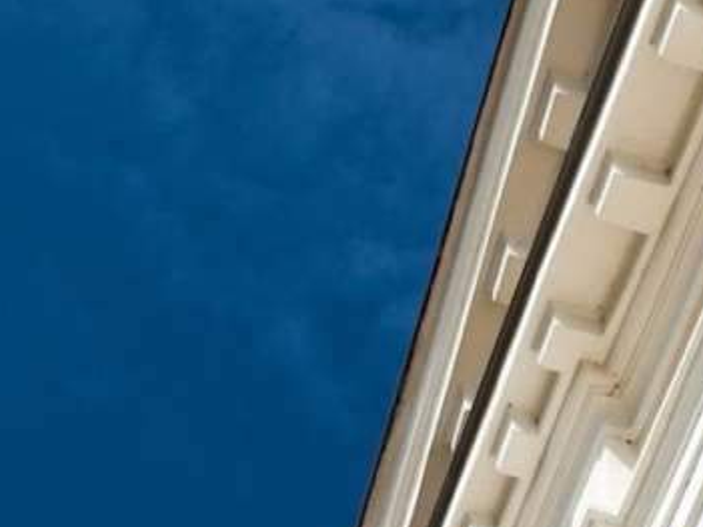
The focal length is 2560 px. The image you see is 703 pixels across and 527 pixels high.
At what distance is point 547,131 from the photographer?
74.4ft

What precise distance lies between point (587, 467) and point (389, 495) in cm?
580

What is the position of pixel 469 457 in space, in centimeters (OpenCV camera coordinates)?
(98, 160, 2107)

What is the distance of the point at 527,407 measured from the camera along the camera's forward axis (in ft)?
67.4

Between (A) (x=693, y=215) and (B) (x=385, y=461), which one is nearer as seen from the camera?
(A) (x=693, y=215)

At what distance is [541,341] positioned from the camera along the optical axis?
19.9 metres

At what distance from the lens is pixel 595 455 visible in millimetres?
19953

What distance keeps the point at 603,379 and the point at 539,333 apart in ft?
2.01

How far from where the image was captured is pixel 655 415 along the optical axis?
19.3 meters

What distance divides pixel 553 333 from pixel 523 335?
1.45 ft

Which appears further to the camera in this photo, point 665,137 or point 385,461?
point 385,461

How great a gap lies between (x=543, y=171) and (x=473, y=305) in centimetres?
172

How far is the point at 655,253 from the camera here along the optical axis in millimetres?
19199

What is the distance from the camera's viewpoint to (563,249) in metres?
19.4

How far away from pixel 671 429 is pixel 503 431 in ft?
6.63

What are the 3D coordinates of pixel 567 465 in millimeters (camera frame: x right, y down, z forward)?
(1727, 1614, 20388)

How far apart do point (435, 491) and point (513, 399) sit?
4.44 metres

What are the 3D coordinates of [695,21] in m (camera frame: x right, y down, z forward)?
(2.39, -1.68, 17.79)

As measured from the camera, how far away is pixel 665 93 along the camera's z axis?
1835cm

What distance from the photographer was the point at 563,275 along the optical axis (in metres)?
19.6
